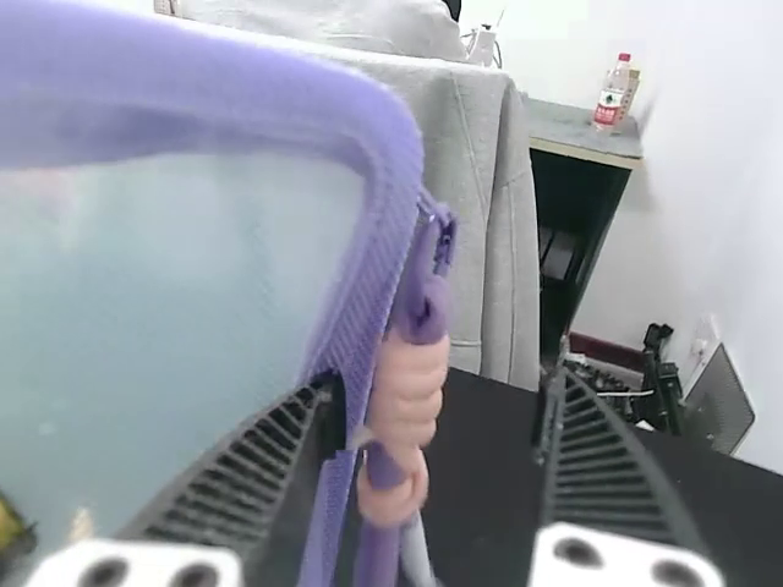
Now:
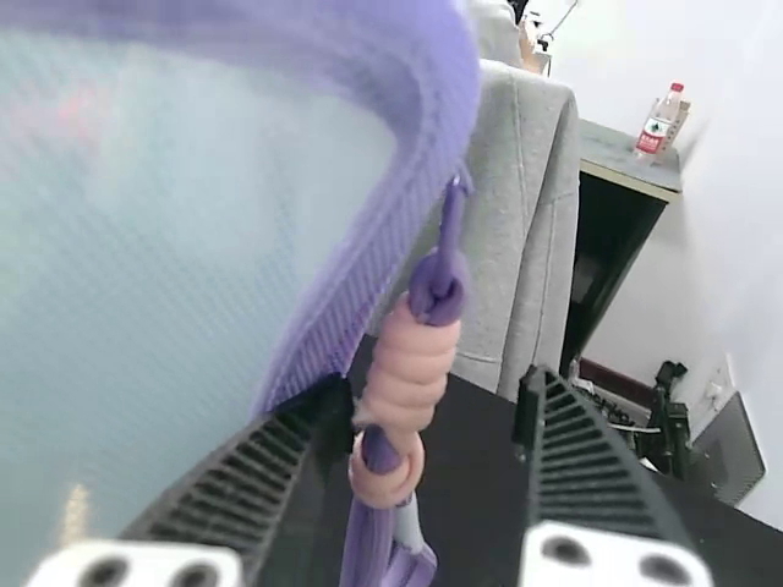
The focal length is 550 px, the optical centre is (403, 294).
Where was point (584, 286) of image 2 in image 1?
[564, 262]
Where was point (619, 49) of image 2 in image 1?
[565, 27]
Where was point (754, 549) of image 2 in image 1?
[731, 485]
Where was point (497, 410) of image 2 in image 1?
[475, 388]
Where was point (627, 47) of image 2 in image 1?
[571, 24]
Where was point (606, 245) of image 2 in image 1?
[578, 219]
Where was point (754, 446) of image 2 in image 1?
[742, 394]
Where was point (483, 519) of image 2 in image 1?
[470, 489]
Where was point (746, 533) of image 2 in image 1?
[723, 471]
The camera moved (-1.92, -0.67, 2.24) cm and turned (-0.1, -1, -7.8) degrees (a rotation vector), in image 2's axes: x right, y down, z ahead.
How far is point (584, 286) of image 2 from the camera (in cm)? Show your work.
Match in image 1: (564, 262)
Lens distortion: small
With the camera's turn undone = (564, 262) rotated by (0.1, 1, 7.8) degrees = (577, 284)
Disparity in x = 577 - 584 = -7 px, too small to triangulate
Depth by eye: about 185.0 cm
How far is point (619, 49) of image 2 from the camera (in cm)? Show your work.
Match in image 1: (565, 27)
Lens distortion: small
With the camera's turn undone = (565, 27) rotated by (0.1, 1, 7.8) degrees = (611, 50)
Disparity in x = 611 - 619 = -8 px, too small to triangulate
Depth by eye: about 177.3 cm
